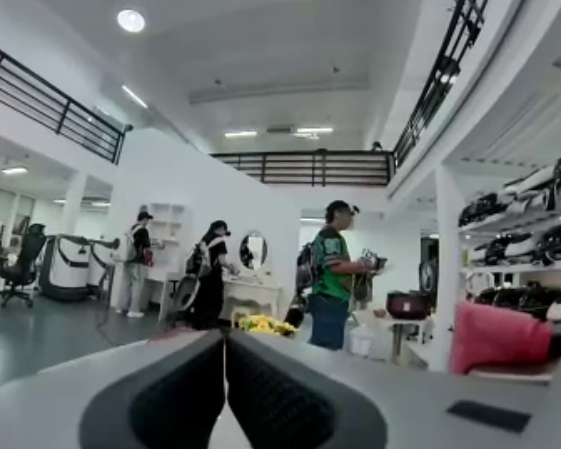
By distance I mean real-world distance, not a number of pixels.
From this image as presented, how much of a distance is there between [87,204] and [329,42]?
6324 millimetres

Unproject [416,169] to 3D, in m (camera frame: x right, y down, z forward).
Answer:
(2.215, -0.850, 3.943)

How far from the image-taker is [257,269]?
12.943 ft

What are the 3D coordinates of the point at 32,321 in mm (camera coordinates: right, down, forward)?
(-2738, 1197, 1913)

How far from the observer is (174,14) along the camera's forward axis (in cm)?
368.2

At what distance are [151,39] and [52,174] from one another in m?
3.594

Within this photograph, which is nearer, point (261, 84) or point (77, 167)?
point (77, 167)

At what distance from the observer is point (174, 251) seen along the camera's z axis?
397.7cm

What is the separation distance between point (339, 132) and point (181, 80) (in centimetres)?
458.9

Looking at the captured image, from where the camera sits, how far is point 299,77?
18.865 ft

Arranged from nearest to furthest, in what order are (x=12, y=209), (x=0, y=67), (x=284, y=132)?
(x=0, y=67)
(x=12, y=209)
(x=284, y=132)

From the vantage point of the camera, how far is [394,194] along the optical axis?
5.213 meters

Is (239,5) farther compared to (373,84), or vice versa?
(373,84)

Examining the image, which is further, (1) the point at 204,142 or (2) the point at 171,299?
(1) the point at 204,142

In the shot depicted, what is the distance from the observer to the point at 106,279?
11.909 feet

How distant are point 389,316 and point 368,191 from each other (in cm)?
401.6

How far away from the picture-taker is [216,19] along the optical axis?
398.1 cm

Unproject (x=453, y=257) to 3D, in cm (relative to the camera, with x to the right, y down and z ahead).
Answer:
(199.6, 39.1, 275.4)

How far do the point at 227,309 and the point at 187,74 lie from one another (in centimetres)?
561.6

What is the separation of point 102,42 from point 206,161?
11.932 feet

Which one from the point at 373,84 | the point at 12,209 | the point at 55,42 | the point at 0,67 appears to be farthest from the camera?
the point at 373,84

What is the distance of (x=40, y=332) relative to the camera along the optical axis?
68.58 inches

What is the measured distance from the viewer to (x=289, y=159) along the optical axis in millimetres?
5919
